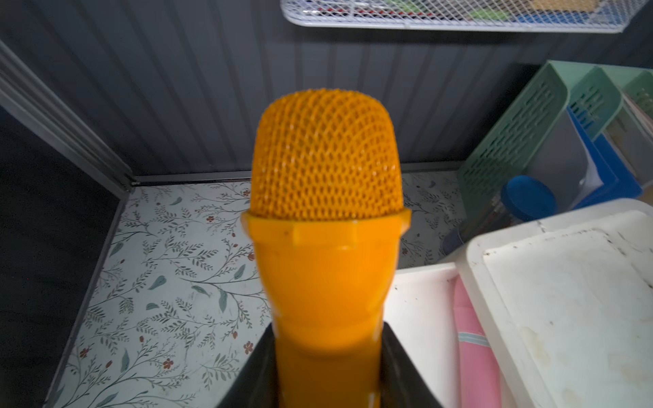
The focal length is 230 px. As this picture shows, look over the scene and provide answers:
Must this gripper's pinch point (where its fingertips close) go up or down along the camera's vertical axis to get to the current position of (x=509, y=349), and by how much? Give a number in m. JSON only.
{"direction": "down", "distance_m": 0.061}

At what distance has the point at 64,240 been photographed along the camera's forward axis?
0.429 meters

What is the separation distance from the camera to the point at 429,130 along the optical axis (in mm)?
543

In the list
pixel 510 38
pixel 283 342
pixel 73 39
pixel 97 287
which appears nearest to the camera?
pixel 283 342

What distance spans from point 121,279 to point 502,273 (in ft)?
1.976

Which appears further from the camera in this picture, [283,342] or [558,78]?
[558,78]

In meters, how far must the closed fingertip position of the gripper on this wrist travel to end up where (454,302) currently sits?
0.236

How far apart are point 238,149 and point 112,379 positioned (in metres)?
0.441

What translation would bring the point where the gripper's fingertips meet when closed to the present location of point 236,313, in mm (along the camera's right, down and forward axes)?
(-163, 137, 321)

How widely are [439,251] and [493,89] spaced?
1.083 feet

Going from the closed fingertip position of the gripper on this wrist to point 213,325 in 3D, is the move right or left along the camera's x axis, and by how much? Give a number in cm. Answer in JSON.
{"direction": "left", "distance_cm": 19.9}

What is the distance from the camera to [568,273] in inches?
9.01

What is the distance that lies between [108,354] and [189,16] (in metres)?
0.511

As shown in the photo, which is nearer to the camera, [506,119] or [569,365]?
[569,365]

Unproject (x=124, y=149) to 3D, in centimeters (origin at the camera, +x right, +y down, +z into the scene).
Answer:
(-44.6, -11.4, 50.7)

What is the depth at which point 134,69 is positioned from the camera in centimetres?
37.2

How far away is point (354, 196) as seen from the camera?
58 mm

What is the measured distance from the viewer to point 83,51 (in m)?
0.346

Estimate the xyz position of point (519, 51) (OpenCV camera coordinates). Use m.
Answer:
(0.344, -0.253, 0.405)

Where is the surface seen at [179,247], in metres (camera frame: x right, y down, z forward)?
(-0.300, 0.083, 0.469)

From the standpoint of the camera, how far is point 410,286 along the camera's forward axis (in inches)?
11.40

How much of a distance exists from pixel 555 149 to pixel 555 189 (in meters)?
0.057

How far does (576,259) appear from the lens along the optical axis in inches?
9.32

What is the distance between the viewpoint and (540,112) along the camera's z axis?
36.4cm

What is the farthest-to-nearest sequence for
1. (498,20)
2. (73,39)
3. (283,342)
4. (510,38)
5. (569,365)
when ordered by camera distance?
(510,38) → (73,39) → (498,20) → (569,365) → (283,342)

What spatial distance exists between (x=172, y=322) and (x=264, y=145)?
0.475 m
